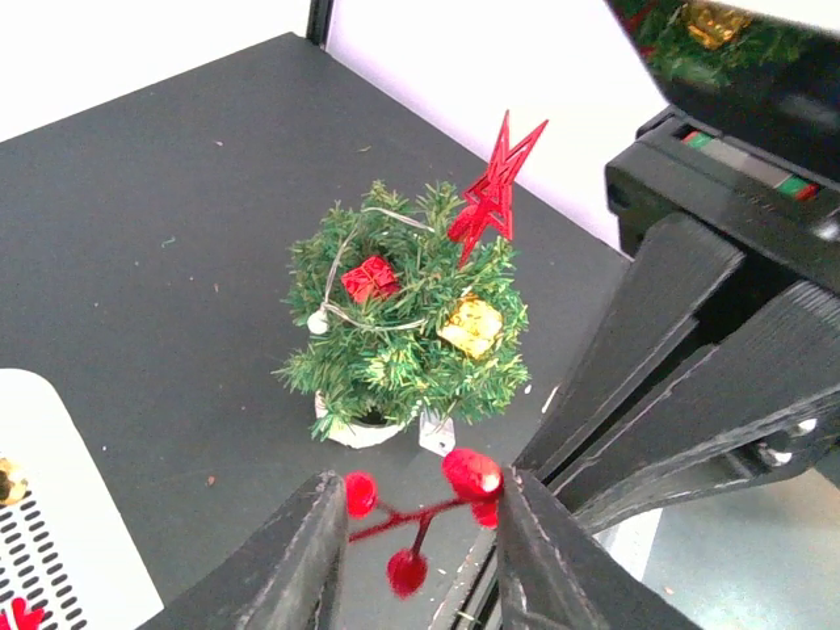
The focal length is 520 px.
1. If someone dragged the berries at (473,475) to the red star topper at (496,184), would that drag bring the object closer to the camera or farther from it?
farther
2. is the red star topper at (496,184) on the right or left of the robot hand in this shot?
right
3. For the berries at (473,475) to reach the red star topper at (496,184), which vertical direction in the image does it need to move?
up
